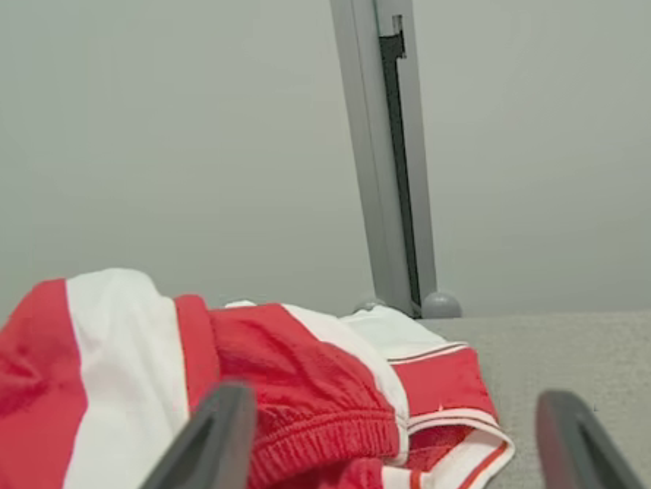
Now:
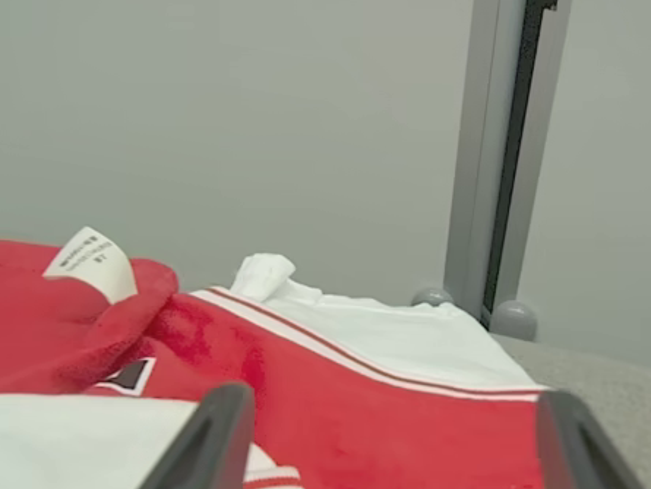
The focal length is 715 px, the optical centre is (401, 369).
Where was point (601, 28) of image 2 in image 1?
[446, 64]
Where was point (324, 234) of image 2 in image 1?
[263, 270]
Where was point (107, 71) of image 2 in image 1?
[45, 186]
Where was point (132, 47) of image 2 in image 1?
[63, 162]
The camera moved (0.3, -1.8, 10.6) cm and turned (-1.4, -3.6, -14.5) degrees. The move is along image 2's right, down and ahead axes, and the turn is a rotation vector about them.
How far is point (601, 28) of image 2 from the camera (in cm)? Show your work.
In image 1: (446, 64)
Lens distortion: small
With the camera's turn undone = (446, 64) rotated by (1.4, 3.6, 14.5) degrees = (570, 68)
Parallax in y = 68 - 28 = 40 px
Pixels from centre = 68 - 369 = -301 px
Depth = (focal length * move down - pixels from centre * move ahead) / parallax = (715 * (-1.8) - (-301) * 10.6) / 40 = (-1287 - (-3190.6)) / 40 = 1903.6 / 40 = 47.6 cm
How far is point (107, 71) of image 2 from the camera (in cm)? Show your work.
In image 1: (45, 186)
Lens distortion: small
With the camera's turn undone = (45, 186) rotated by (1.4, 3.6, 14.5) degrees = (154, 96)
Parallax in x = 154 - 107 = 47 px
Pixels from centre = 154 - 401 = -247 px
Depth = (focal length * move right - pixels from centre * move ahead) / parallax = (715 * 0.3 - (-247) * 10.6) / 47 = (214.5 - (-2618.2)) / 47 = 2832.7 / 47 = 60.3 cm
